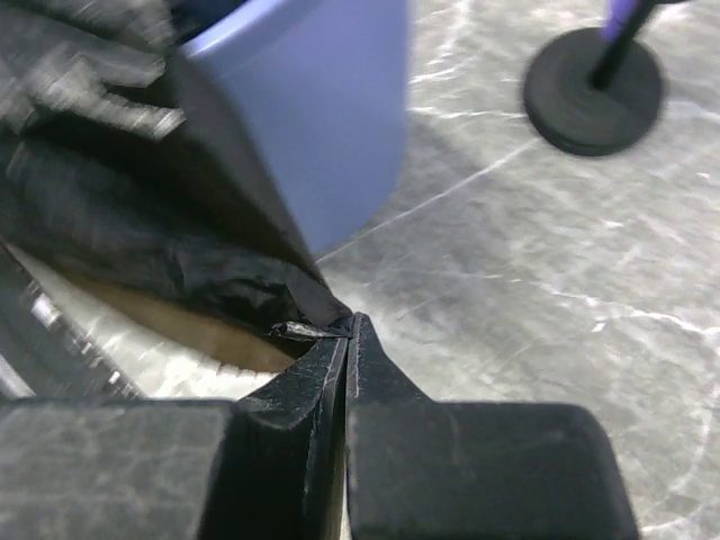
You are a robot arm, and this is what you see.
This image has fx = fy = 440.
Input: Who's closer to the camera, pixel column 657, row 216 or pixel column 2, row 258?
Output: I'd say pixel column 657, row 216.
Input: camera to pixel column 154, row 392 distance pls
Output: Close to 373 millimetres.
Input: Give an estimate of the distance between pixel column 491, row 195 and pixel column 460, row 275.
Output: Around 73 millimetres, point to point.
Input: What depth does the camera see pixel column 556, row 34 at?
Output: 390 millimetres from the camera.
Input: Could you estimate how far pixel column 491, row 195 is from the camera?
Output: I'd estimate 370 millimetres.
Input: Please report the distance between the lens and pixel column 460, row 275.
Output: Depth: 360 millimetres.
